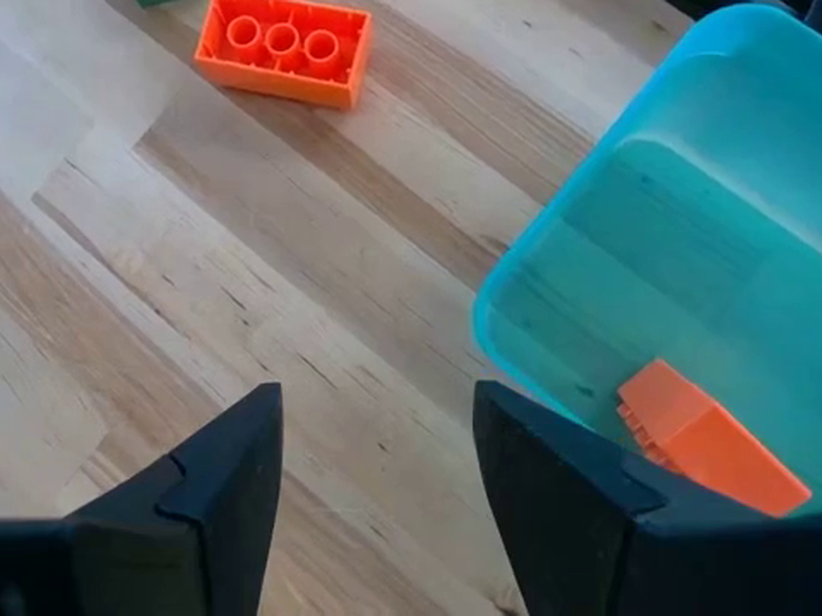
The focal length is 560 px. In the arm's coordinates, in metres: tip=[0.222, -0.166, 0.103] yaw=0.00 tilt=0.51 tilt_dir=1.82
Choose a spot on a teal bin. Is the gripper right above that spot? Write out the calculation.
Teal bin: pixel (701, 257)
Where the gripper would land: (397, 394)
Gap right in the image ≈ 0.118 m
Gap up in the image ≈ 0.052 m
Image right, in the arm's axes = (cos(yaw), sin(yaw)) = (cos(0.00), sin(0.00)) = (1.000, 0.000)
Image up, in the arm's axes = (-sin(yaw), cos(yaw)) = (0.000, 1.000)
Move = gap right × image right + gap up × image up = 0.118 × (1.000, 0.000) + 0.052 × (0.000, 1.000) = (0.118, 0.052) m
New position = tip + move = (0.222, -0.166) + (0.118, 0.052) = (0.340, -0.114) m
Distance to move = √(0.118² + 0.052²) = 0.129 m
Lined up (within 0.02 m)? 0.129 ≥ 0.02, so no
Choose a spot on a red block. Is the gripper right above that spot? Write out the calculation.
Red block: pixel (709, 435)
Where the gripper would land: (397, 394)
Gap right in the image ≈ 0.087 m
Gap up in the image ≈ -0.011 m
Image right, in the arm's axes = (cos(yaw), sin(yaw)) = (cos(0.00), sin(0.00)) = (1.000, 0.000)
Image up, in the arm's axes = (-sin(yaw), cos(yaw)) = (0.000, 1.000)
Move = gap right × image right + gap up × image up = 0.087 × (1.000, 0.000) + (-0.011) × (0.000, 1.000) = (0.087, -0.011) m
New position = tip + move = (0.222, -0.166) + (0.087, -0.011) = (0.309, -0.177) m
Distance to move = √(0.087² + (-0.011)²) = 0.088 m
Lined up (within 0.02 m)? 0.088 ≥ 0.02, so no
